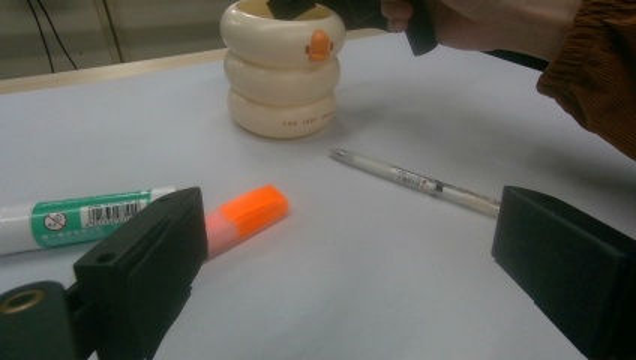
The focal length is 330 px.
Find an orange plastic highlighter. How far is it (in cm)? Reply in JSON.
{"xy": [245, 218], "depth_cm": 20.0}
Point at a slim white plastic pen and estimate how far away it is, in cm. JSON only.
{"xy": [411, 180], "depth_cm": 25.1}
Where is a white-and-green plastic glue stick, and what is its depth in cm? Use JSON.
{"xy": [75, 219], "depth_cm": 17.4}
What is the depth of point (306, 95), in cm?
26.8
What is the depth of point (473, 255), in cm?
20.9
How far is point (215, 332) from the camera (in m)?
0.16
